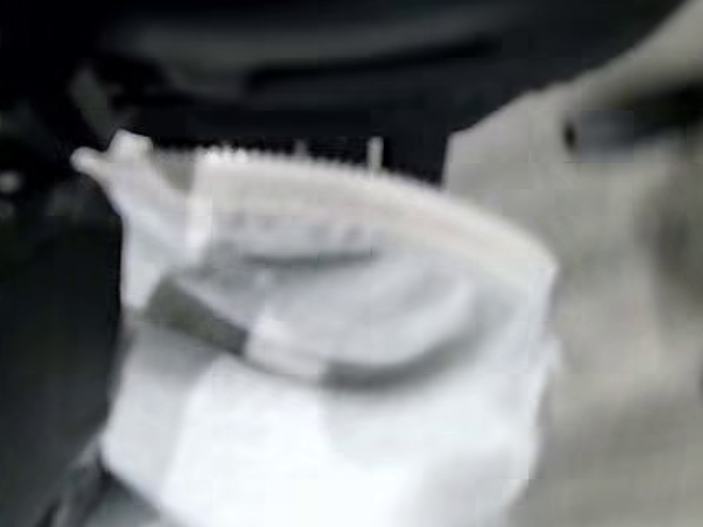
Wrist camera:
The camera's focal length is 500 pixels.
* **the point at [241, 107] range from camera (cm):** 6.3
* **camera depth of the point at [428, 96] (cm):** 6.2
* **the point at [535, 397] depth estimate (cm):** 11.8
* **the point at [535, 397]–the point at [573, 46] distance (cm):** 8.4
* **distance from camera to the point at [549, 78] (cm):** 6.2
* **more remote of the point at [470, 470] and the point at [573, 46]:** point at [470, 470]
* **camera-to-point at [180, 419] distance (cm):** 10.0
